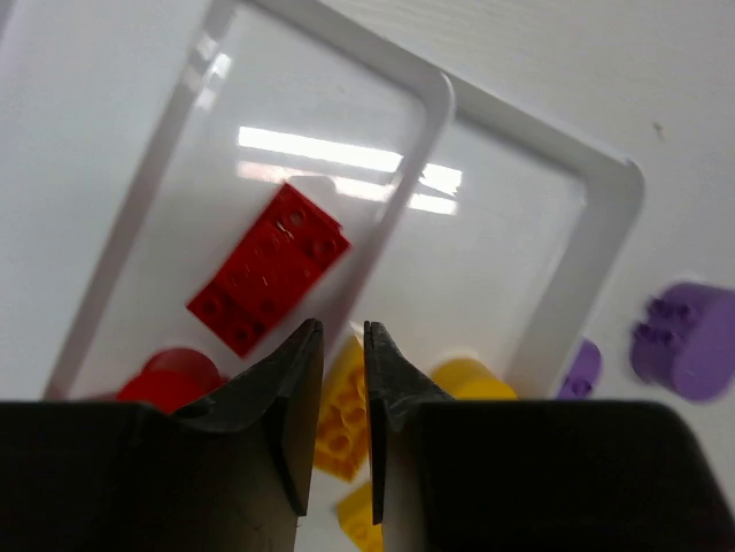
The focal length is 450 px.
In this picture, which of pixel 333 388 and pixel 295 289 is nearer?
pixel 295 289

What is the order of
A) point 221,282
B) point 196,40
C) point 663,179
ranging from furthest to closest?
point 663,179
point 196,40
point 221,282

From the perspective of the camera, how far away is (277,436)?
71mm

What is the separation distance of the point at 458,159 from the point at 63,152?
7.09 inches

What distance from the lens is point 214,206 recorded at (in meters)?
0.21

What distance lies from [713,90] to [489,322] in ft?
0.56

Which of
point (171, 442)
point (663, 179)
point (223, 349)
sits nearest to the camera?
point (171, 442)

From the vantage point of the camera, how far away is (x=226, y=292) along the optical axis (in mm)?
176

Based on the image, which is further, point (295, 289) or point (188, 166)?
point (188, 166)

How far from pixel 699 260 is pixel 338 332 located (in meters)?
0.21

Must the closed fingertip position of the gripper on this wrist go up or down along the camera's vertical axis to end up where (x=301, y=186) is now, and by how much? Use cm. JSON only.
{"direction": "up", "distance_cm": 6.1}

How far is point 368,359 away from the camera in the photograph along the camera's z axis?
106mm

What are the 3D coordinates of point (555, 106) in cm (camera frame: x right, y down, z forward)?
(9.9, -8.7, 22.5)

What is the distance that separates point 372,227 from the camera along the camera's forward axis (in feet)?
0.72

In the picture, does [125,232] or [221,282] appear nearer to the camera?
[221,282]

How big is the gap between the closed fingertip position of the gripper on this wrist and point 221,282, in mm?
56

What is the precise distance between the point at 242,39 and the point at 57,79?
0.263ft

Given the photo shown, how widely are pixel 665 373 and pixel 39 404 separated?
0.28 meters

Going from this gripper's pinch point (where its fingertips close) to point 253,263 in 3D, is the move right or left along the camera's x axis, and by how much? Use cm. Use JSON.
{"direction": "left", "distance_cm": 3.5}

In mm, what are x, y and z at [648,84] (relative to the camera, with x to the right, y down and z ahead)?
(149, -101, 230)

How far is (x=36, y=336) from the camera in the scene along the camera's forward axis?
207 mm

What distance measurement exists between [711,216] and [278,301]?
243 millimetres

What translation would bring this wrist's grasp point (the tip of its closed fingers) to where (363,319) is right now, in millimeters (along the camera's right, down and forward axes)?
(8, 3, 79)

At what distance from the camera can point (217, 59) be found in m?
0.20

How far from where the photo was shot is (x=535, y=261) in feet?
0.78

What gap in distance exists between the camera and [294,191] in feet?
0.58

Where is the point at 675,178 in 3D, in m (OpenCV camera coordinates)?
(0.172, -0.055, 0.242)
